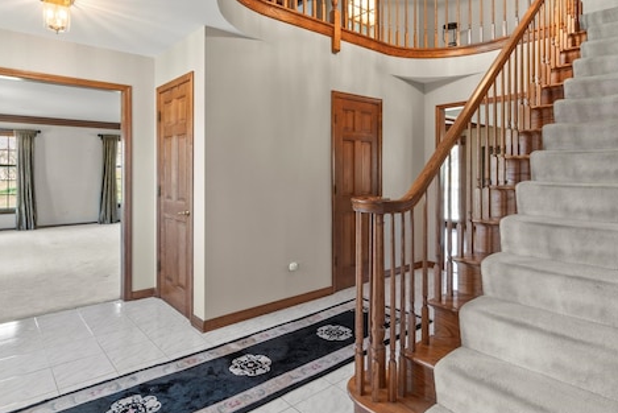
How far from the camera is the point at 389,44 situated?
4593mm

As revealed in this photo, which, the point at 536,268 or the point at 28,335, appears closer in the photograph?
the point at 536,268

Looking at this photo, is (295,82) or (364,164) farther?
(364,164)

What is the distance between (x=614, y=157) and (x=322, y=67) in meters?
2.51

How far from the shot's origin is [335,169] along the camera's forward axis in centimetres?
407

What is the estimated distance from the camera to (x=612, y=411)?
1549 millimetres

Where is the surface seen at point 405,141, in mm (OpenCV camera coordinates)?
(1216, -839, 4985)

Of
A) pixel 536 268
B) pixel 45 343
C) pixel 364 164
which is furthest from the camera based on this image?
pixel 364 164

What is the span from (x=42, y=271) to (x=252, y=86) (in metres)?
4.00

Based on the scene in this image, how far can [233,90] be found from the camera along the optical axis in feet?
10.6

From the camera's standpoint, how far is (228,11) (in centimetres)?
290

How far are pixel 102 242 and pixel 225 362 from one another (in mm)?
5673

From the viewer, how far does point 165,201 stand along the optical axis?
12.6 ft

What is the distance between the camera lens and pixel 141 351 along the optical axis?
287cm

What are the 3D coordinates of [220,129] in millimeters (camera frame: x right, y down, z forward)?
(-748, -648, 3182)

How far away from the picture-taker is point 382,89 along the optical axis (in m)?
4.61

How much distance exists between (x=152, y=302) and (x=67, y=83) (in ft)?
7.47

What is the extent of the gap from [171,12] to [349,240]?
113 inches

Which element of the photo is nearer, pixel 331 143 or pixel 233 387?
pixel 233 387

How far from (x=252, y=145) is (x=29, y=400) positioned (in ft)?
7.55

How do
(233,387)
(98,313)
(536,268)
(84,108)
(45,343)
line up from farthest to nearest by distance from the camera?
(84,108) > (98,313) > (45,343) > (233,387) > (536,268)

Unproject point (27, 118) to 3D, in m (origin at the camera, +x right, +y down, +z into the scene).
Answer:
(-6.43, -2.01, 8.34)

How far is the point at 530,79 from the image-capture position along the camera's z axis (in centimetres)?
304
